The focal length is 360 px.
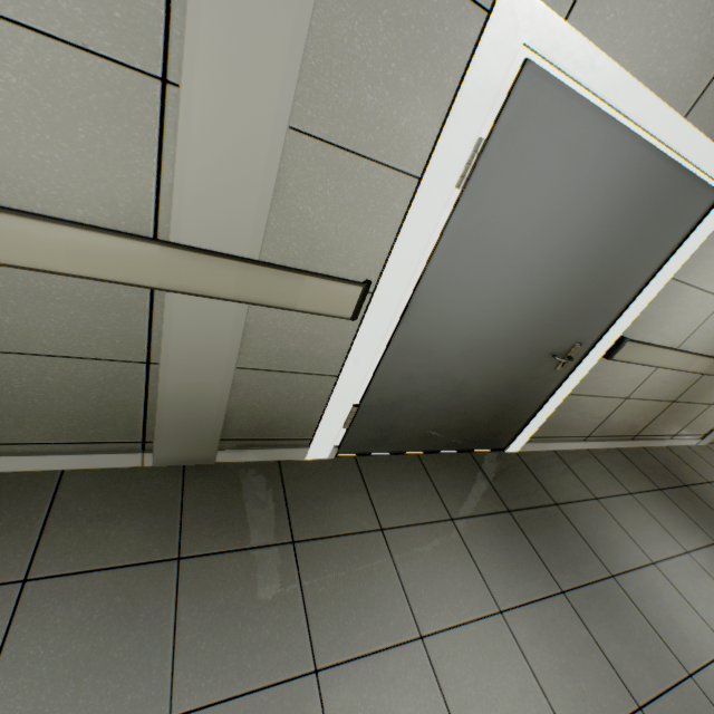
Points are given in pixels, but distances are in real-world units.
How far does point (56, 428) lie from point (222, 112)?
1.43 metres

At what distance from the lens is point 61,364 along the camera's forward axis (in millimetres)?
1351

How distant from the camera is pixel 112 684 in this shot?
3.81 ft

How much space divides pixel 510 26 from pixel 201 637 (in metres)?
2.34

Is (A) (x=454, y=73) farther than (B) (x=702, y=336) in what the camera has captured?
No

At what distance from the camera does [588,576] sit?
2.20 metres

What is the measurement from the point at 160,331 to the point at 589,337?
2.44 metres

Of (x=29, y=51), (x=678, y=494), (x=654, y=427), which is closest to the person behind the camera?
(x=29, y=51)

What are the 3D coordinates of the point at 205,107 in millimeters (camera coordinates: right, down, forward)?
(-424, -699, 1001)

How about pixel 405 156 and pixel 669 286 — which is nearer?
pixel 405 156

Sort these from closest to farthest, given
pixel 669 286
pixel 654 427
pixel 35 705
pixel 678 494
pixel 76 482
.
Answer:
pixel 35 705 < pixel 76 482 < pixel 669 286 < pixel 678 494 < pixel 654 427

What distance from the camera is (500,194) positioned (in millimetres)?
1464

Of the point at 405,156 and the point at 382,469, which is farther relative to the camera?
the point at 382,469

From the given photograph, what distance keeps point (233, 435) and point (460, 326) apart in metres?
1.32

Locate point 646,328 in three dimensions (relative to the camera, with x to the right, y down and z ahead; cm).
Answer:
(201, -20, 247)

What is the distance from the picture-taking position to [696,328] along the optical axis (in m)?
2.69

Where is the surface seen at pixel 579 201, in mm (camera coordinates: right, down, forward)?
(1002, -701, 1607)

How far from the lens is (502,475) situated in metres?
2.68

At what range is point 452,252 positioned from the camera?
1.57 m

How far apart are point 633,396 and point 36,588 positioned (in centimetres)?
400

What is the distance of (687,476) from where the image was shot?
3693mm

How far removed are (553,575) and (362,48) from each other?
2.70 metres

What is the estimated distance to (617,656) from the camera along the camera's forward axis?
1848 mm
